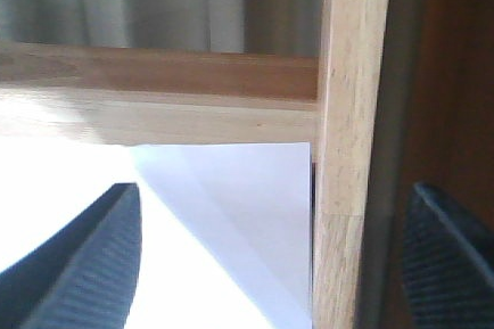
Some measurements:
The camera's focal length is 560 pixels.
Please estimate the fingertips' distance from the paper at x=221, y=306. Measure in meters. 0.08
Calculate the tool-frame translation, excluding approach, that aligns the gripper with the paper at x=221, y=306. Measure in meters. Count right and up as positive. -0.02, -0.07
